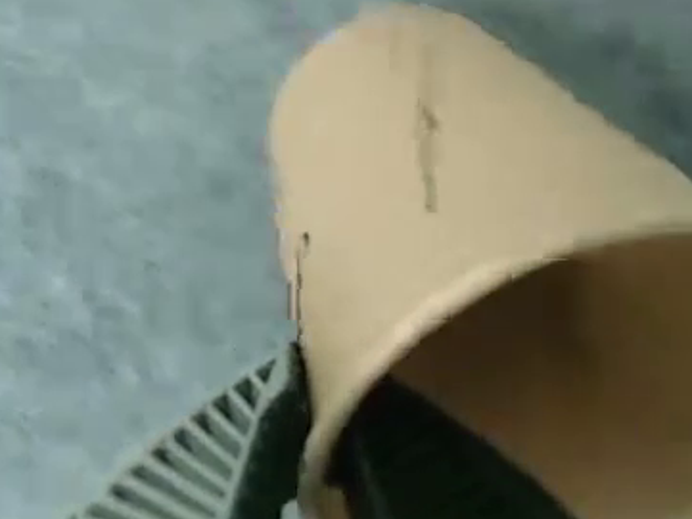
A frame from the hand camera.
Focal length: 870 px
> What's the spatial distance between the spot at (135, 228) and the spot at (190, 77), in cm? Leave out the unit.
3.4
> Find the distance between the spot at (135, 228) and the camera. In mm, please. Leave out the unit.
183
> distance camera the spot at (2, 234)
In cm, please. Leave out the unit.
18.6
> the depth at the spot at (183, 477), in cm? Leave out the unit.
9.7
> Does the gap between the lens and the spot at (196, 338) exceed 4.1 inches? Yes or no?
yes
